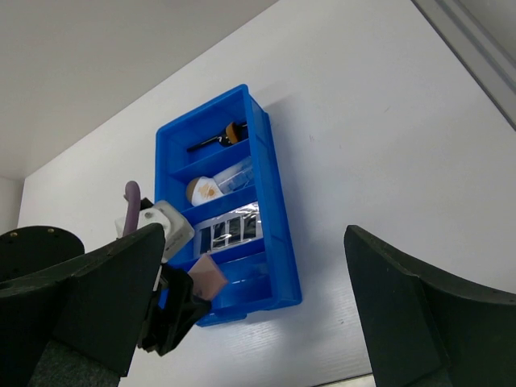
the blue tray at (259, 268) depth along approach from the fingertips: 14 centimeters
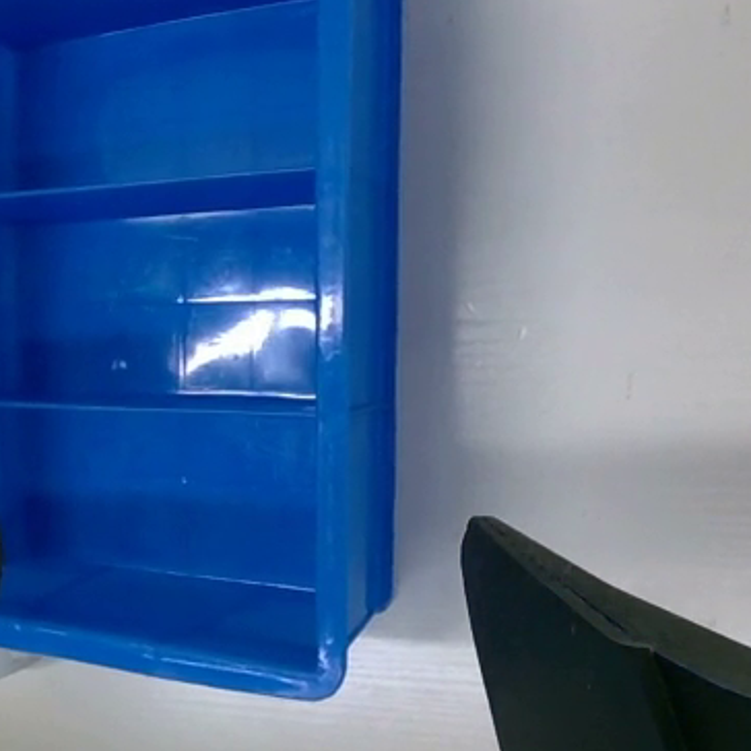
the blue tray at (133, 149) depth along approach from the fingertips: 24 centimeters
